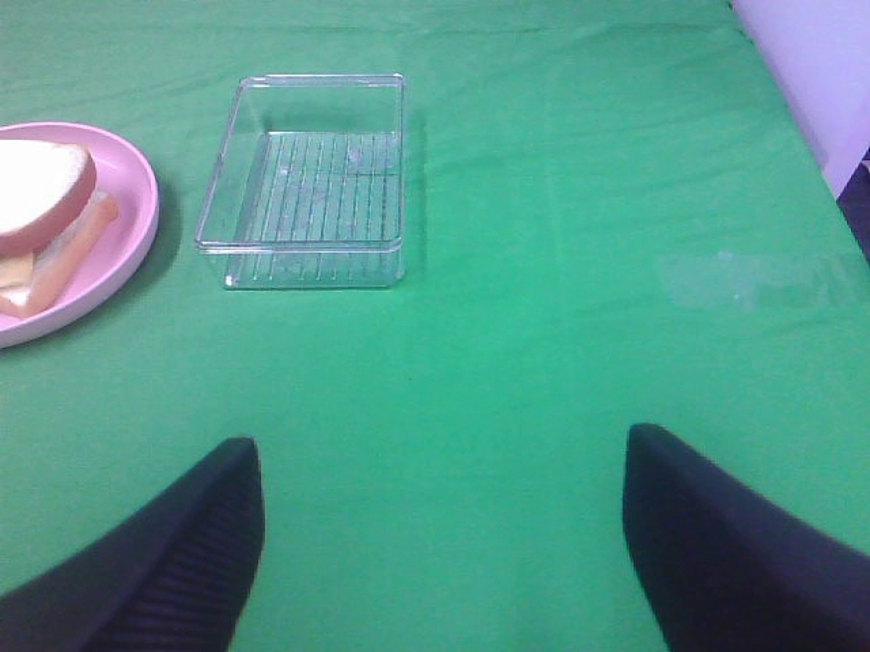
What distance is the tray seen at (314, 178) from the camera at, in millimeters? 539 mm.
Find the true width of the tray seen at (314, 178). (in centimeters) 14.3 cm.
